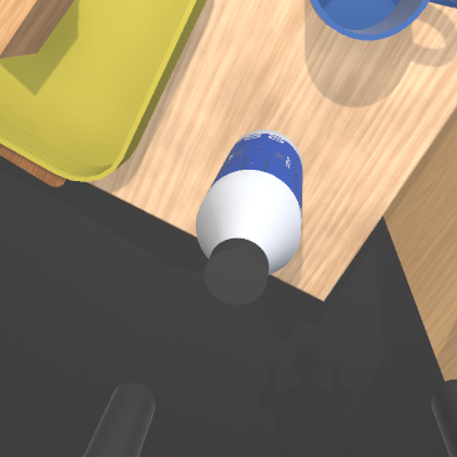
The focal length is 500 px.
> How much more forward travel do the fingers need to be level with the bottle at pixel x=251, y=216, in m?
0.144
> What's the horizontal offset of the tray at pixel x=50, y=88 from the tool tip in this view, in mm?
left: 180
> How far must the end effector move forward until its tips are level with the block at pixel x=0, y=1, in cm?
25.0
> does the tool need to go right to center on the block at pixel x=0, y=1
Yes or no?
No
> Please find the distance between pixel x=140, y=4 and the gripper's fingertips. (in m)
0.334
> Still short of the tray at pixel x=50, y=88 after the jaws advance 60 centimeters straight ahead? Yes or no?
No
